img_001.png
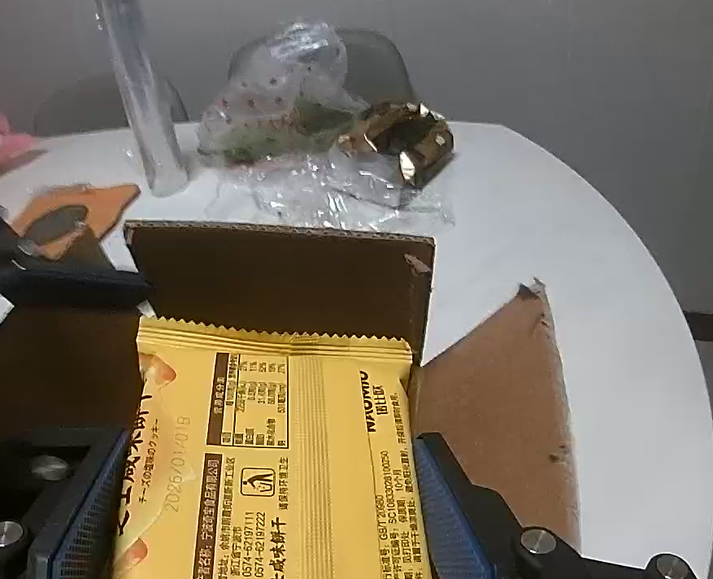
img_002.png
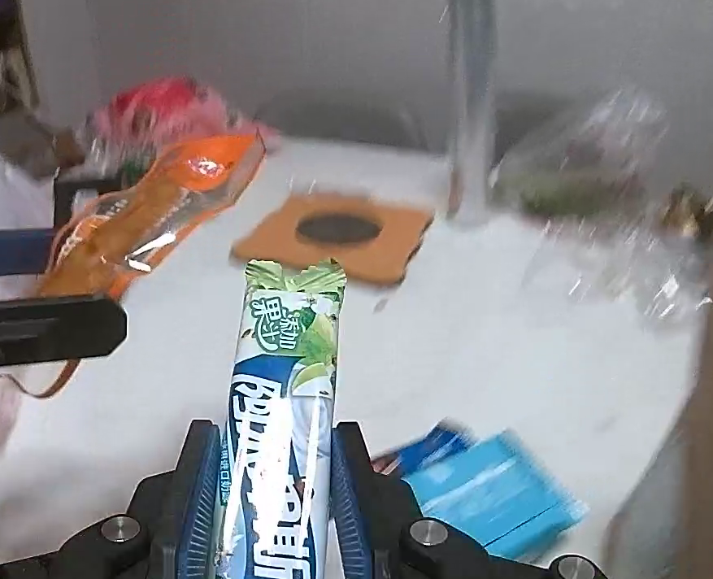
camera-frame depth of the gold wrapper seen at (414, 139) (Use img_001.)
22.8 inches

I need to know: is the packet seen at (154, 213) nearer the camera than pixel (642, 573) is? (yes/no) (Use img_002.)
yes

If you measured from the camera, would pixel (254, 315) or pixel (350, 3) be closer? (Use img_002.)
pixel (254, 315)

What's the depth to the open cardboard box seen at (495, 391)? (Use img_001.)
6.5 inches

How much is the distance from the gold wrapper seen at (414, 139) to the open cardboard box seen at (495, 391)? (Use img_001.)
18.4 inches

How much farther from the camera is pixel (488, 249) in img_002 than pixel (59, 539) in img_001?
18.8 inches

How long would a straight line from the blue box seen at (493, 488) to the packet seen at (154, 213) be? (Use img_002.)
8.2 inches

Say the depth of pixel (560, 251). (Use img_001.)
19.1 inches

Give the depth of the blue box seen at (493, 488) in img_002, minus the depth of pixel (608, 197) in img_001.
-37.9 inches

